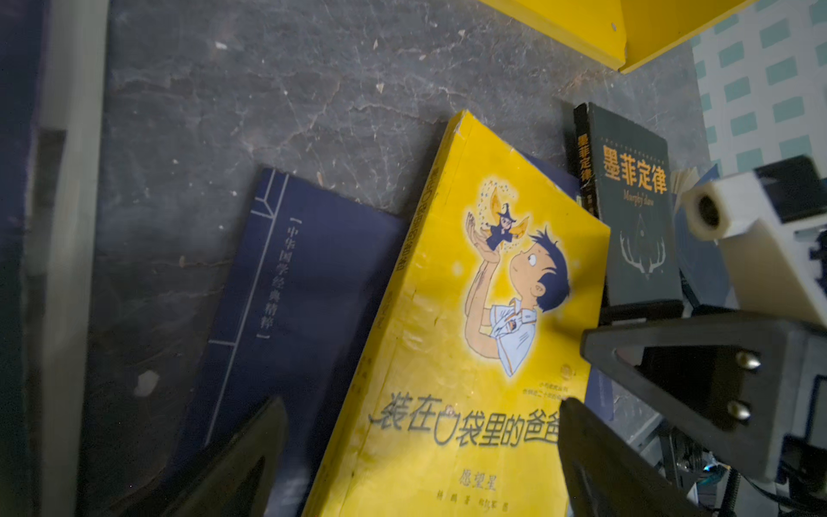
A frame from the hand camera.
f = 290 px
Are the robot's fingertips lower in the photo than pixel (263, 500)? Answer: No.
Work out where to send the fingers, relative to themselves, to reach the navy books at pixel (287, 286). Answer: To get to the navy books: 5.5 centimeters to the left, 1.9 centimeters up and 4.3 centimeters forward.
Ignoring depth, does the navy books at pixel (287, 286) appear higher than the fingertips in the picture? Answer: Yes.
